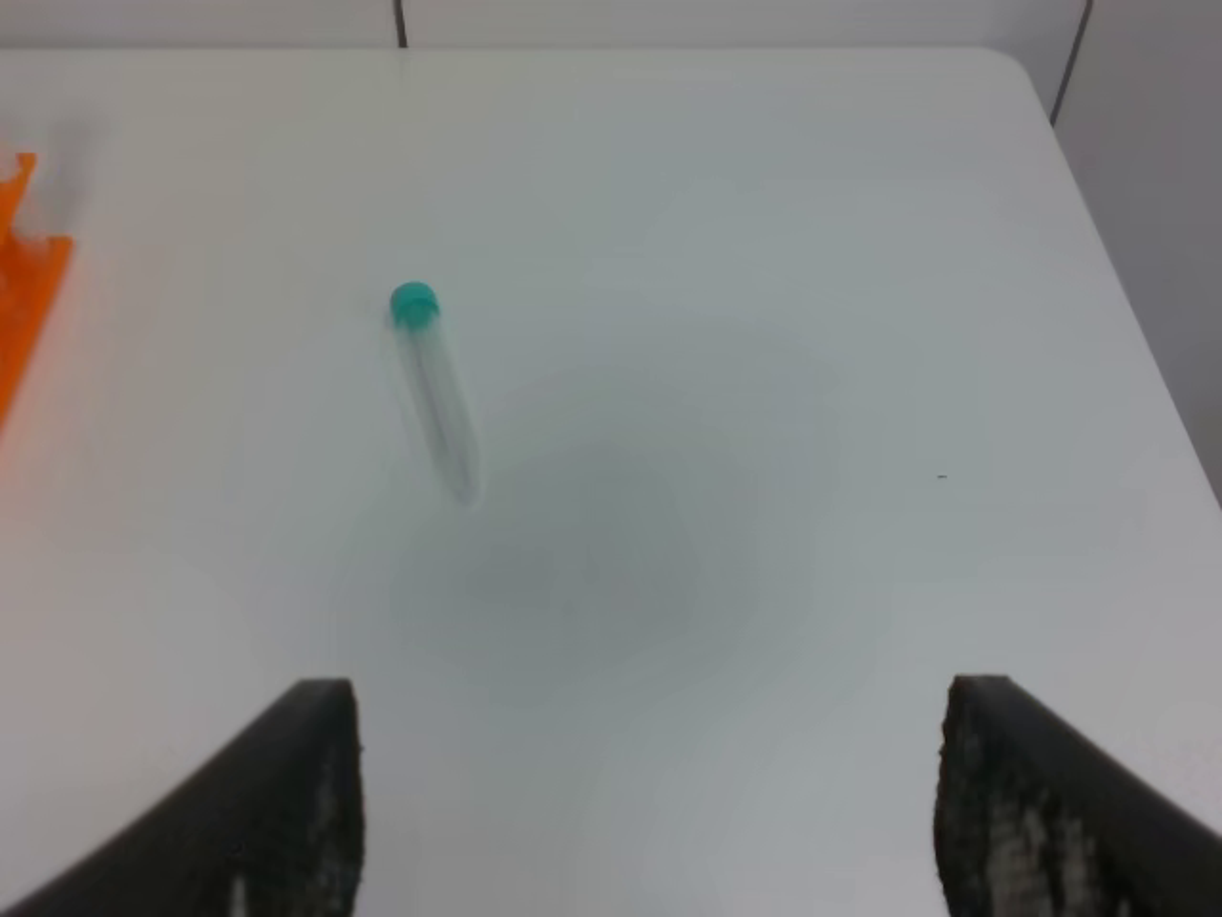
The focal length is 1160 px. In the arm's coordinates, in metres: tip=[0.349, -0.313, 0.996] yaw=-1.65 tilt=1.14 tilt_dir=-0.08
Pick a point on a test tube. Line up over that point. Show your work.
Test tube: pixel (432, 394)
Spot straight below the gripper: below the picture
Error right in the picture ≈ -0.068 m
Error up in the picture ≈ 0.298 m
Picture right, in the arm's axes = (cos(yaw), sin(yaw)) = (cos(-1.65), sin(-1.65)) = (-0.079, -0.997)
Picture up, in the arm's axes = (-sin(yaw), cos(yaw)) = (0.997, -0.079)
Move = error right × picture right + error up × picture up = -0.068 × (-0.079, -0.997) + 0.298 × (0.997, -0.079) = (0.302, 0.044) m
Goal = tip + move = (0.349, -0.313) + (0.302, 0.044) = (0.651, -0.269) m
Length of the move = √(0.302² + 0.044²) = 0.305 m
Lined up to begin with (within 0.02 m)? 0.305 ≥ 0.02, so no
